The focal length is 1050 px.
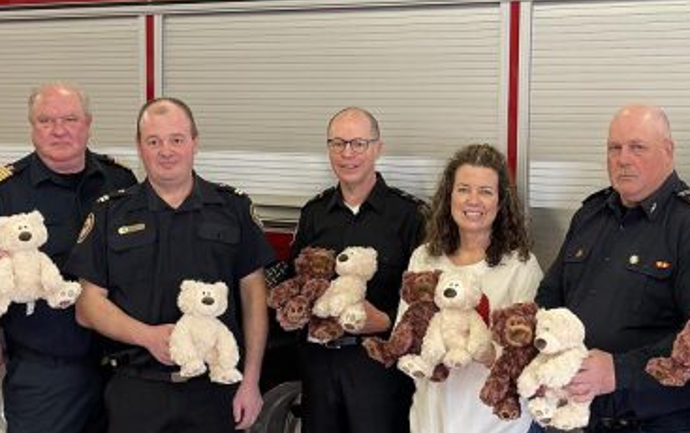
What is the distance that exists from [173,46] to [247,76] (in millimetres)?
398

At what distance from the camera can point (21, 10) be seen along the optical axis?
4914mm

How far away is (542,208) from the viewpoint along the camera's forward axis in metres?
3.71

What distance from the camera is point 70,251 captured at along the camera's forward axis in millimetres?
3752

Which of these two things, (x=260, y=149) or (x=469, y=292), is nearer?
(x=469, y=292)

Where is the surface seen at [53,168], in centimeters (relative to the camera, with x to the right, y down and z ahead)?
(-103, -17, 380)

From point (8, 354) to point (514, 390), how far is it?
6.28 ft

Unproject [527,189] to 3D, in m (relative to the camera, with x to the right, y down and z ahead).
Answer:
(0.66, -0.10, 3.73)

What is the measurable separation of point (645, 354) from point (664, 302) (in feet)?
0.66

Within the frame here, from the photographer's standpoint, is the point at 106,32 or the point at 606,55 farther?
the point at 106,32

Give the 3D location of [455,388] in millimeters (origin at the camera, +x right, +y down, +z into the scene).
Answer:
(340, 526, 3184)

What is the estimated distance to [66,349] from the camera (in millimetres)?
3671

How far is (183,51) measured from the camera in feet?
14.7

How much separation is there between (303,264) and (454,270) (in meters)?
0.53

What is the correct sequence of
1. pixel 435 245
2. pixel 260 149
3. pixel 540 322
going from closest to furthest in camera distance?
1. pixel 540 322
2. pixel 435 245
3. pixel 260 149

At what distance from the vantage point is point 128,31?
4.61 meters

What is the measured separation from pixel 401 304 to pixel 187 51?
1.74 meters

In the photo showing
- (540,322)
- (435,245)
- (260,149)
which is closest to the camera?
(540,322)

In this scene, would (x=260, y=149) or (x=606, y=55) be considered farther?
(x=260, y=149)

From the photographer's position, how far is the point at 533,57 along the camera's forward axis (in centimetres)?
370

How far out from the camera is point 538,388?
2.77 m

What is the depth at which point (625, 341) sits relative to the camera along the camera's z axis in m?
2.98

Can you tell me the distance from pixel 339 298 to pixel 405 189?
30.9 inches
